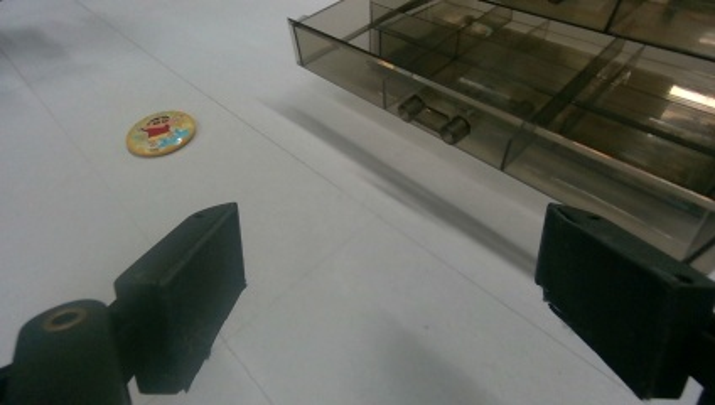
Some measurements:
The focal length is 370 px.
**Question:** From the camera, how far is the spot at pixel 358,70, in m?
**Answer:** 0.197 metres

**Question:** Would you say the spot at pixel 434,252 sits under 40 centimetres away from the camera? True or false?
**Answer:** true

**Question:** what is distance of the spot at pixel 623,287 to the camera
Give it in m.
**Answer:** 0.069 metres

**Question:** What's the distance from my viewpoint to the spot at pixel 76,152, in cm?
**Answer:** 23.7 centimetres

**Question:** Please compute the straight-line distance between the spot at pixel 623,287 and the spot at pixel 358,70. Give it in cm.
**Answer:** 16.3 centimetres

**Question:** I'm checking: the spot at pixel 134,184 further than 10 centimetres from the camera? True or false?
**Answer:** true

